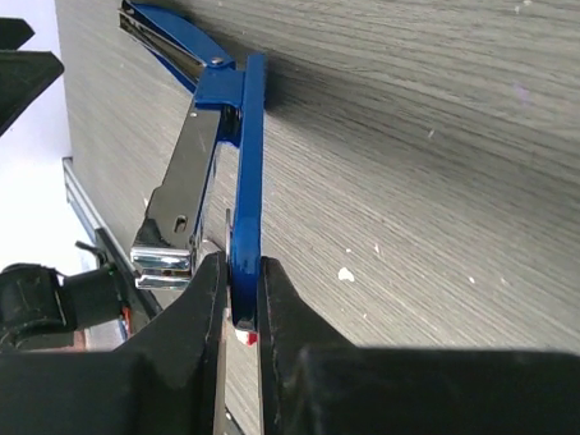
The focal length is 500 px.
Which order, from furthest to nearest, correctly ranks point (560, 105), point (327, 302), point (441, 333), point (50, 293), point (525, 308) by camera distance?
point (50, 293), point (327, 302), point (441, 333), point (525, 308), point (560, 105)

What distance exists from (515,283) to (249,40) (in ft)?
0.564

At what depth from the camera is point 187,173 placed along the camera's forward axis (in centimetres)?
16.4

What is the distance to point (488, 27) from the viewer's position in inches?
5.89

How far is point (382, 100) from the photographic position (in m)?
0.190

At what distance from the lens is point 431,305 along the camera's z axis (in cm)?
19.2

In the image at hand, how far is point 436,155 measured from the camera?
17.6 cm

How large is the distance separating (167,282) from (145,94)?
0.301m

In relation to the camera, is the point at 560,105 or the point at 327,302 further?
the point at 327,302

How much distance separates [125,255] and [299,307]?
50.4 cm

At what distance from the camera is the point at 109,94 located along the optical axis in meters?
0.488

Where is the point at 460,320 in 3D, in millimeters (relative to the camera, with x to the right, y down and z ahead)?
(60, 36, 182)

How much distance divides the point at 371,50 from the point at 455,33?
0.123ft

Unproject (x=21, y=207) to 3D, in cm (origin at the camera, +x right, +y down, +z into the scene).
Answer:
(-43.1, -1.5, 77.1)

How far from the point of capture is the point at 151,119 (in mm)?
402

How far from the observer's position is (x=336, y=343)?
85 millimetres

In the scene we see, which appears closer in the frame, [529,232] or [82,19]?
[529,232]

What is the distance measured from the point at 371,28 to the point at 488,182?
72mm

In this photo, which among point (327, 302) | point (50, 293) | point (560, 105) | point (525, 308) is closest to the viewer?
point (560, 105)

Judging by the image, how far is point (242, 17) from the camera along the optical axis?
0.258 metres

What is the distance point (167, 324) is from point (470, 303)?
12.2cm

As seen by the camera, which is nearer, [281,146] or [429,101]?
[429,101]

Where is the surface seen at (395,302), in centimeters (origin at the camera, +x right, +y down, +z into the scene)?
(4.2, 3.4, 20.8)
